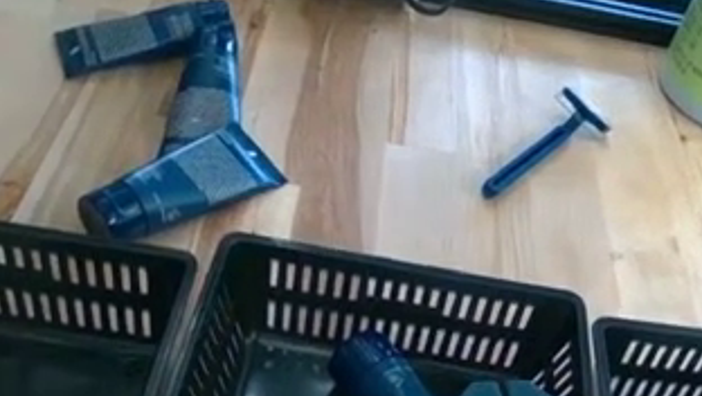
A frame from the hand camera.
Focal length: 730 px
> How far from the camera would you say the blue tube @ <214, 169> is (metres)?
0.372 metres
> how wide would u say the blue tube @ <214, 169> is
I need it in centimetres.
3.5 centimetres
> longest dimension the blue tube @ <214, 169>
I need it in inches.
3.8 inches
